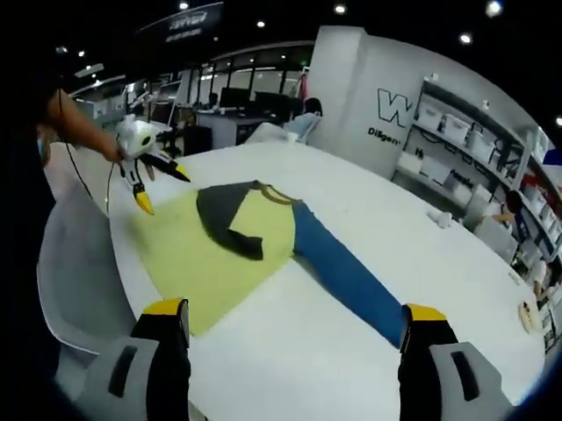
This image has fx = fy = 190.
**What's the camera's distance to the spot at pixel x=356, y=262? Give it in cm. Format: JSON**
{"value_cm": 38.4}

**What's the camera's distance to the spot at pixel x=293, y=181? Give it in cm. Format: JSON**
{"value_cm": 67.3}

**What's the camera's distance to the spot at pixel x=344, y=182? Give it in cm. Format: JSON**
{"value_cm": 76.4}

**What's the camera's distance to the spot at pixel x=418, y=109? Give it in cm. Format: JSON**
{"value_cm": 136.1}

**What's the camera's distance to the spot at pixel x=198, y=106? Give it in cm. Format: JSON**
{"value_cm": 417.7}

